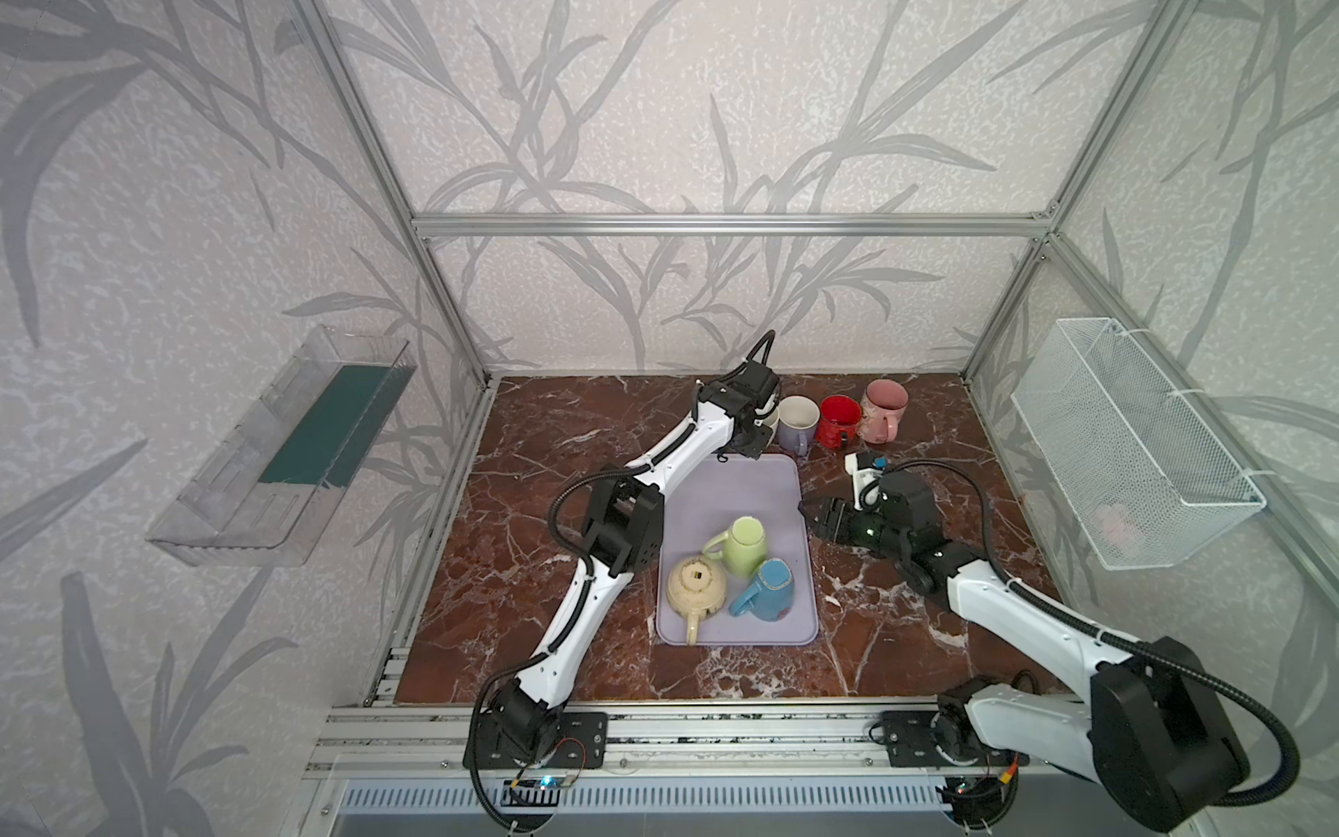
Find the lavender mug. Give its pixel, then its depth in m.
(796, 423), 1.103 m
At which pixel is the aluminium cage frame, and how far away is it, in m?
(427, 229), 0.961 m
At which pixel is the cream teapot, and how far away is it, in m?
(697, 589), 0.812 m
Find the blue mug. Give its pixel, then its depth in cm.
(772, 596), 80.2 cm
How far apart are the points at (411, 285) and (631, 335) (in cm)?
45.2
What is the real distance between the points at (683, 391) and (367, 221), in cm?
68.2
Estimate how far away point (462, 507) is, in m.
1.015
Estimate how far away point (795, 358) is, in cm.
126.3
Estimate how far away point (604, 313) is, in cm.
115.1
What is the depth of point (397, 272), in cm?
96.2
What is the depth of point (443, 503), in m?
1.070
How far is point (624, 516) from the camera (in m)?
0.672
